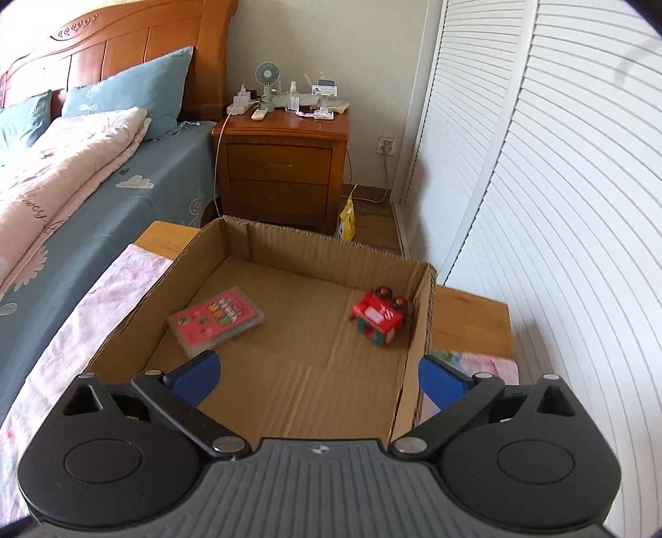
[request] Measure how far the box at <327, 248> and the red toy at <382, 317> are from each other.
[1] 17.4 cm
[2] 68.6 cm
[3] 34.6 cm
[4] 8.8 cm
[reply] [4] 8.8 cm
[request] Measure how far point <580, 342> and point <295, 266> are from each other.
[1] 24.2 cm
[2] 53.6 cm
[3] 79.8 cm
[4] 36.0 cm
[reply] [4] 36.0 cm
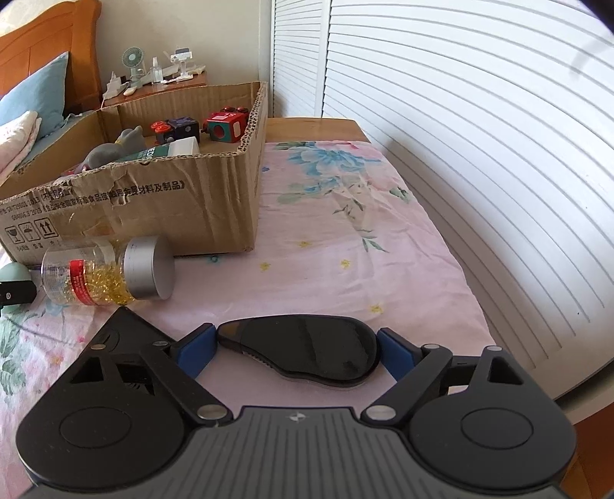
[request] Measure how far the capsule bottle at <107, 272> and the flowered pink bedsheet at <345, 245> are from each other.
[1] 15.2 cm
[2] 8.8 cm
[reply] [1] 15.2 cm
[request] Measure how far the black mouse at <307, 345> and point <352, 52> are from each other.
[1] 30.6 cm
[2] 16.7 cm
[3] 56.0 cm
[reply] [3] 56.0 cm
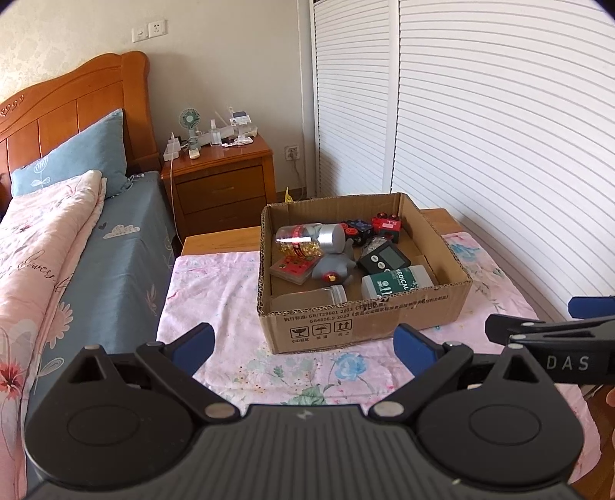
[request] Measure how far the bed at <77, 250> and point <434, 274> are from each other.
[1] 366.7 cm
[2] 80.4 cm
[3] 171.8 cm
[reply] [2] 80.4 cm
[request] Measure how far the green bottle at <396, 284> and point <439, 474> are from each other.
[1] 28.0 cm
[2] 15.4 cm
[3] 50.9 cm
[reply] [1] 28.0 cm
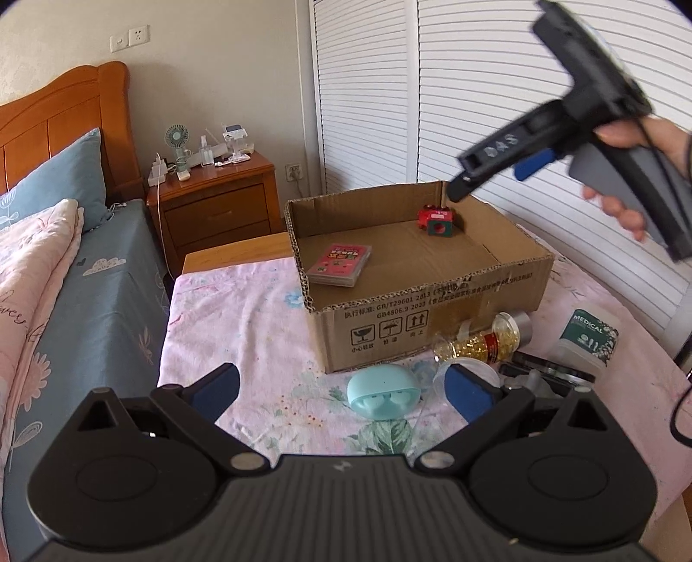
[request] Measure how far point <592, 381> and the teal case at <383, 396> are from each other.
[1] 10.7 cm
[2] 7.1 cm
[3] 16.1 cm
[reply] [3] 16.1 cm
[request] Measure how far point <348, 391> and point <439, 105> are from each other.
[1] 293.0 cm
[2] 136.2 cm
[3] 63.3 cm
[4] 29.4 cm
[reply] [3] 63.3 cm
